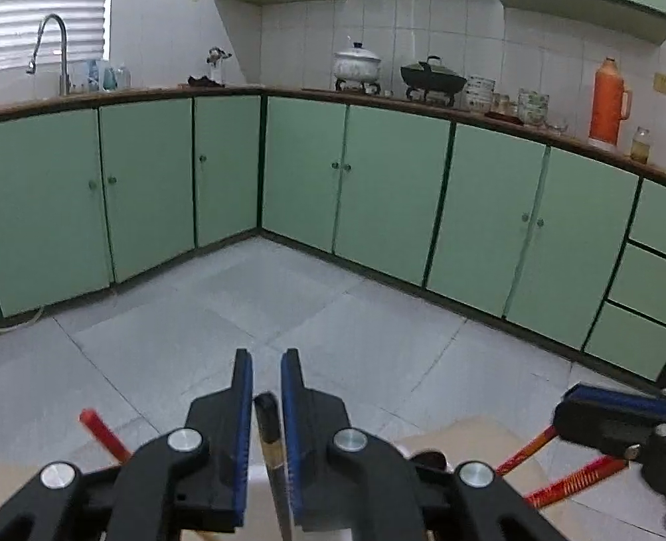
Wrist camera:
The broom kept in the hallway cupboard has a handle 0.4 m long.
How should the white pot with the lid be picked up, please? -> Hold it by both side handles and keep it level so the lid doesn't slide off.
Work out how far the spot at pixel <104, 6> is from the camera's viewpoint. Give it in m. A rough figure will do. Digits only. -> 1.5
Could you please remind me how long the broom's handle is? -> 0.4 m
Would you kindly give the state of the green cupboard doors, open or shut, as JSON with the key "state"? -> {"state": "shut"}
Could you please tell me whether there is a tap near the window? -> Yes, there is.
